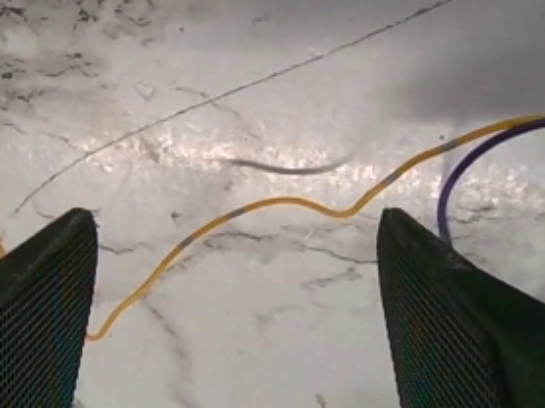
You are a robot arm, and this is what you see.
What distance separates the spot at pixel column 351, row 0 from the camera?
15.7 cm from the camera.
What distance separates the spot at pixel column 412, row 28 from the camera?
15.7 cm from the camera.
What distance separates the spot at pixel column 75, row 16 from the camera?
17.6 cm from the camera.
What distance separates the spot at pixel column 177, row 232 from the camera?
20.2 cm from the camera.
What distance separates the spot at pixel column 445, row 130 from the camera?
16.7 cm from the camera.
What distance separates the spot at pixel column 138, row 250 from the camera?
20.8 cm from the camera.
